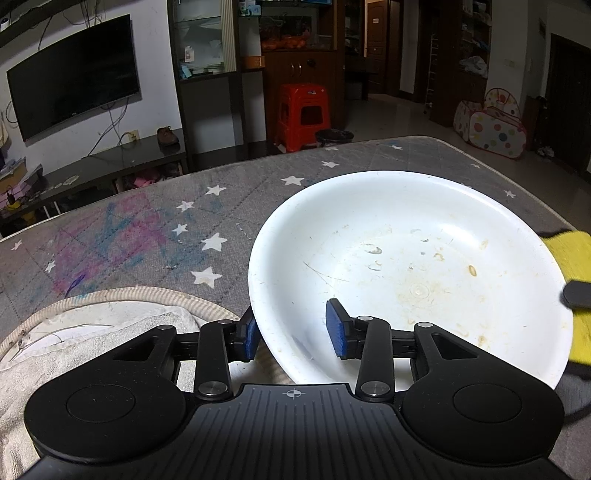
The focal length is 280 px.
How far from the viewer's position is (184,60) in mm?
1261

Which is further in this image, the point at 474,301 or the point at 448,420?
the point at 474,301

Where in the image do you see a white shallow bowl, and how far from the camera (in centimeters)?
[406,259], 17.3 centimeters

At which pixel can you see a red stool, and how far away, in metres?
(303, 115), 1.772 metres

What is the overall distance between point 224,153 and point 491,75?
11.317ft

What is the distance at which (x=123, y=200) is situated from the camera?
36.0 cm

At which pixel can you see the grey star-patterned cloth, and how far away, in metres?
(166, 229), 0.304 metres

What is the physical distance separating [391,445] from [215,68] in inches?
68.38

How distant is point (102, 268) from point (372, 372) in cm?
30.0

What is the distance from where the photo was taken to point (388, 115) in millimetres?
2984

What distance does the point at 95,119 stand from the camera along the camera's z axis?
1447 millimetres

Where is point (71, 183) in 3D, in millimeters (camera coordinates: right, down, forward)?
(-1366, -366, 1254)

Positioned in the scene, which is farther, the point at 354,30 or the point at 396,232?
the point at 354,30

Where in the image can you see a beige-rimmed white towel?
[78,360]

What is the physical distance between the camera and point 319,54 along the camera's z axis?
5.931 ft

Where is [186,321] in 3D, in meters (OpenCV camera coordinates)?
(-0.070, 0.051, 0.165)

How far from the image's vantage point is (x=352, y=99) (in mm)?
3550

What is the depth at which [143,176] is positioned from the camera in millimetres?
1463

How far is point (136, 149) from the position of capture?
60.24 inches

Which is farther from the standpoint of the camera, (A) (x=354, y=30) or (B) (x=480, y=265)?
(A) (x=354, y=30)

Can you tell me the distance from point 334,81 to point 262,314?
7.616 feet
